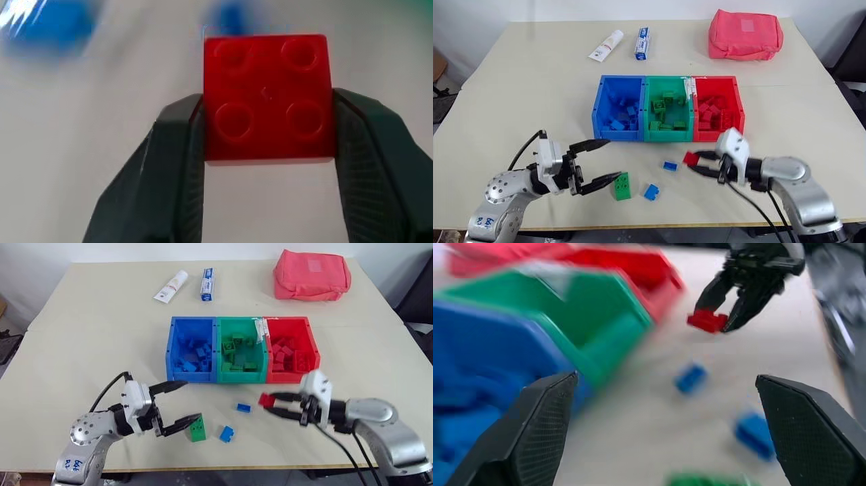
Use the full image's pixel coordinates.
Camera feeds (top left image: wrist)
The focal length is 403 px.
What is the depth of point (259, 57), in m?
0.095
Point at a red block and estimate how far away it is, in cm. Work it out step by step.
Position in the image: (266, 98)
Opposite edges: (204, 99), (331, 96)
Span in the image = √((331 − 204)² + (99 − 96)²) = 127 px
Real span ≈ 2.9 cm
Depth = focal length × real span / span in the image = 403 × 2.9 / 127 = 9.2 cm
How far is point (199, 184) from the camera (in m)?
0.078
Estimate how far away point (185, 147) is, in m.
0.070
